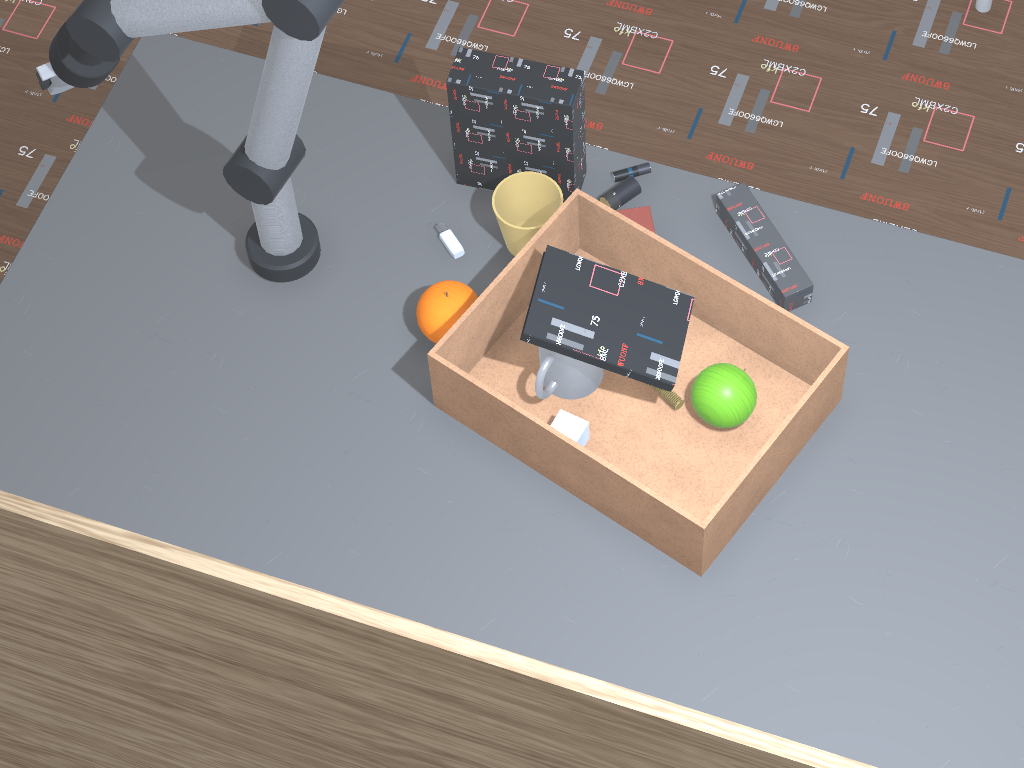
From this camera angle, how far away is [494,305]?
2.805 meters

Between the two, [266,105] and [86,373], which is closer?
[266,105]

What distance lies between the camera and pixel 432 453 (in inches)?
110.06

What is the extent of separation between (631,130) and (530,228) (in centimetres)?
123.1

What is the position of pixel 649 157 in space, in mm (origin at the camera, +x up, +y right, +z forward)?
(396, 241, 4015)

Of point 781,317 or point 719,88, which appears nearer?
point 781,317

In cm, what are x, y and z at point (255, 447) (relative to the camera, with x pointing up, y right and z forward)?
(-7.8, -31.4, 281.0)

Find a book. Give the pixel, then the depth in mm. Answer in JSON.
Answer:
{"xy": [608, 318], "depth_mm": 2733}

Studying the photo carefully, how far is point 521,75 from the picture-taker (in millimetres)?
2826

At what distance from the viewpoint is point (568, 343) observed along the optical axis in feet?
8.865

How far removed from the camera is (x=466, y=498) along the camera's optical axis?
2.761 m

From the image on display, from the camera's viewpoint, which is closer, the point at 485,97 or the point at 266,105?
the point at 266,105

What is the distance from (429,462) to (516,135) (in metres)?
0.431

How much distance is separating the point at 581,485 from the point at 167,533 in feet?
1.642

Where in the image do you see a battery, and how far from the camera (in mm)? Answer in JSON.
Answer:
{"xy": [621, 193], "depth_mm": 2957}

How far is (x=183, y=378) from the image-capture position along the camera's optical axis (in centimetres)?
286.7

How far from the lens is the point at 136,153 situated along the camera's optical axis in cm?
305.5

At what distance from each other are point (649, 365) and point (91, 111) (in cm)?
174.1

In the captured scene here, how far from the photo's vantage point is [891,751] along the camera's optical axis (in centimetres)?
257.0
